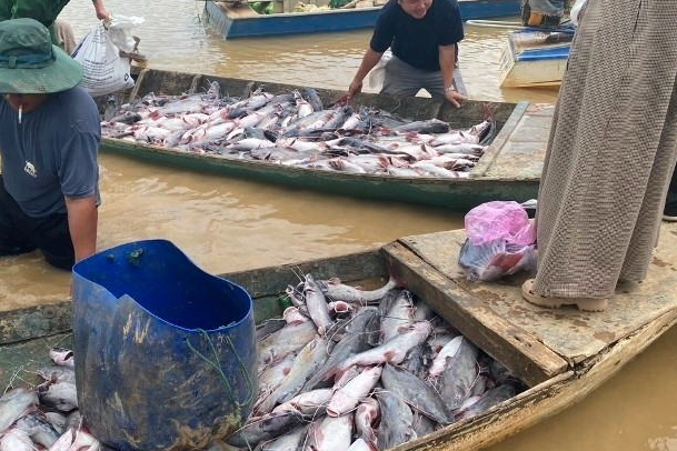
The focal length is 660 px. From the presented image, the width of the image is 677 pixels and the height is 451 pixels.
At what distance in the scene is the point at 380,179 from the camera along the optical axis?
20.9 feet

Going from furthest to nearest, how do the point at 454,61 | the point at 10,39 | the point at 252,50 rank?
the point at 252,50, the point at 454,61, the point at 10,39

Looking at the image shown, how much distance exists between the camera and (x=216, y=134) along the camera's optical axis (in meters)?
7.78

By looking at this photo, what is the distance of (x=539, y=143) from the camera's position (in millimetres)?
6579

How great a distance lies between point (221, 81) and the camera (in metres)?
9.22

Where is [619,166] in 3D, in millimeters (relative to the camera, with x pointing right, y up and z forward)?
(1358, 288, 3284)

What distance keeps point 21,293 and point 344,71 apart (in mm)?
8546

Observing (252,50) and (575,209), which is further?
(252,50)

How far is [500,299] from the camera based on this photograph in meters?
4.07

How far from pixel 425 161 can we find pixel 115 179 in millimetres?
3526

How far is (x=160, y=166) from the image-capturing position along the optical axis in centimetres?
769

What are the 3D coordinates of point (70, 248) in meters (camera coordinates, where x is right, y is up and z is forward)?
(-2.20, -0.19, 5.32)

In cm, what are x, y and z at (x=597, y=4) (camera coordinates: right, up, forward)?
(123, 105, 323)

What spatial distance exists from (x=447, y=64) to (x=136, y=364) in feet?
19.1

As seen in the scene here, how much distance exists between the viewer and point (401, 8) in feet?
24.3

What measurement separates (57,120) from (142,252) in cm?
141

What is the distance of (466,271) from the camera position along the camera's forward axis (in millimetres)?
4308

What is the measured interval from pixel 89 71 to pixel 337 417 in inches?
264

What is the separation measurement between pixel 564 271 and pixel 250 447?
1897mm

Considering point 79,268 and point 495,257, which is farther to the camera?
point 495,257

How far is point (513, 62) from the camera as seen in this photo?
1100cm

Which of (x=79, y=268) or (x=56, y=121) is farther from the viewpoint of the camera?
(x=56, y=121)

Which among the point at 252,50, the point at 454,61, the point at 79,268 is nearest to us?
the point at 79,268
